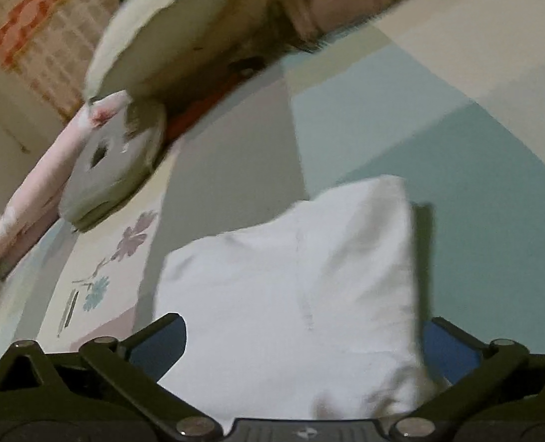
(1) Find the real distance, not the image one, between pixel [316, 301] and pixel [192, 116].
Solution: 0.644 m
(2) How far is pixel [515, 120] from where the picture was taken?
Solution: 0.234 m
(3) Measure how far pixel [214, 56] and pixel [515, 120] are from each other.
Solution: 0.707 m
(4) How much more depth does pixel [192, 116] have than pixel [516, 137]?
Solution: 0.550 m
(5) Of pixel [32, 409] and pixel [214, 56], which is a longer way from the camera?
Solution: pixel [214, 56]
